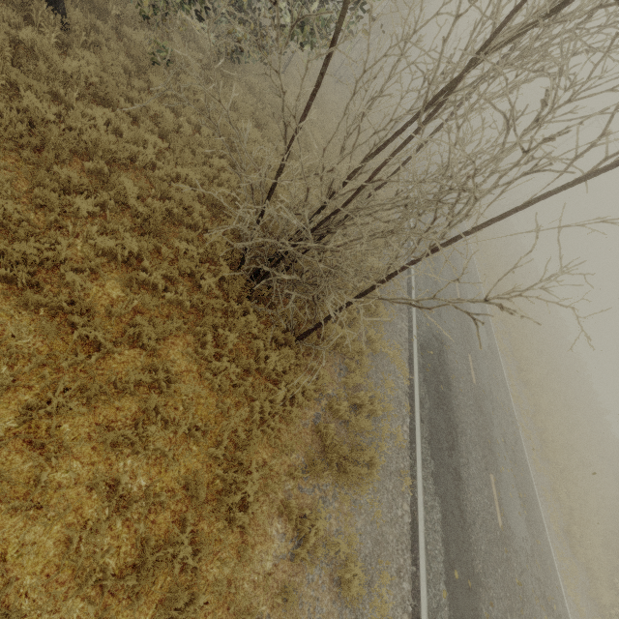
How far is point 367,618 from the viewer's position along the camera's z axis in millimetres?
5730

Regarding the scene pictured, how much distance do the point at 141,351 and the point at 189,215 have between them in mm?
3369

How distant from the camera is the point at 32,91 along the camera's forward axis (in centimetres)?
559

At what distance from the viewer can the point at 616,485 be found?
1938 centimetres

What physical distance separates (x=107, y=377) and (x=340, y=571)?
5.38 meters

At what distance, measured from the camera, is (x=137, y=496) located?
4.26m

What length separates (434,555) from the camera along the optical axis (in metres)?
7.21

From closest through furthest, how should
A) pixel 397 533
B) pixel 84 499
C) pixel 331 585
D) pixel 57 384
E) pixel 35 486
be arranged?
1. pixel 35 486
2. pixel 84 499
3. pixel 57 384
4. pixel 331 585
5. pixel 397 533

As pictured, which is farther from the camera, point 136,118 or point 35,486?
point 136,118

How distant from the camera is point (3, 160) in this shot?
555 cm

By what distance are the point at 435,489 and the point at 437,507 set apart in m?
0.40

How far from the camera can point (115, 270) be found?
593cm

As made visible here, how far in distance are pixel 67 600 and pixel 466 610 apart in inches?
315

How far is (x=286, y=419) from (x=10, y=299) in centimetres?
516

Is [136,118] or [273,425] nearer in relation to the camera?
[273,425]

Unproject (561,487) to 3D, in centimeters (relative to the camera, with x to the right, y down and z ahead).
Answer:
(1119, 792, 1374)

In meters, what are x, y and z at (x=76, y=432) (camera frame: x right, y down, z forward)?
(-3.37, 1.79, 4.49)

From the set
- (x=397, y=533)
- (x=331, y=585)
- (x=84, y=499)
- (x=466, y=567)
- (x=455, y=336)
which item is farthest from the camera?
(x=455, y=336)

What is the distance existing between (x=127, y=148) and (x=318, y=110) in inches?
453

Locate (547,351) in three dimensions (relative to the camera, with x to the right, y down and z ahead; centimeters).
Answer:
(1792, 316, 2327)

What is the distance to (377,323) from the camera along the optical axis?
10.2m

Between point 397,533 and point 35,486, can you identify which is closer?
point 35,486
